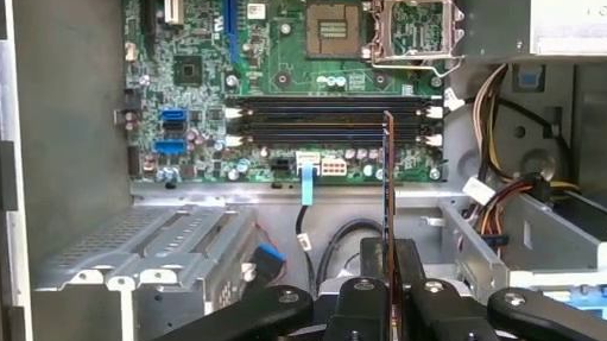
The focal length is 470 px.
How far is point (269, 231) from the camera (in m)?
0.384
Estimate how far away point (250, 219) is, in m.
0.360
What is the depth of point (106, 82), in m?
0.333
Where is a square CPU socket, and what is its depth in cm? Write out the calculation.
Position in the image: (332, 21)
Edges: (333, 4), (333, 57)
Apparent size = 57 − 4 = 53 px
Actual size ≈ 4.0 cm
Depth = focal length × actual size ÷ apparent size = 470 × 4.0 ÷ 53 = 35.5 cm
